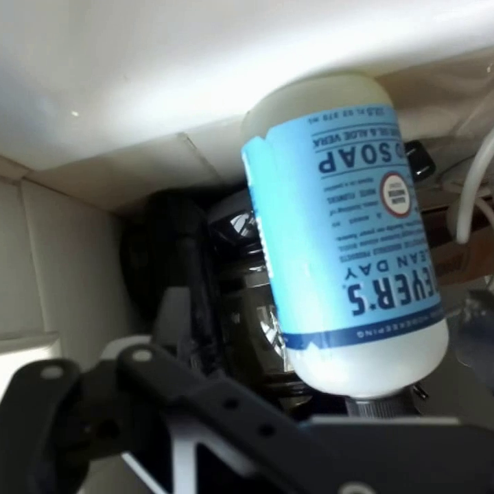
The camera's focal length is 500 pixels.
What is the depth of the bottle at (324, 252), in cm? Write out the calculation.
Real size ≈ 6.4 cm
Endpoints: (266, 265), (425, 230)
Apparent size = sqrt((425 - 266)^2 + (265 - 230)^2) = 163 px
Depth = focal length * real size / apparent size = 500 * 6.4 / 163 = 19.6 cm
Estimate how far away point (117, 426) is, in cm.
11.5
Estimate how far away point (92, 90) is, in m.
0.178
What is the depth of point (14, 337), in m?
0.219
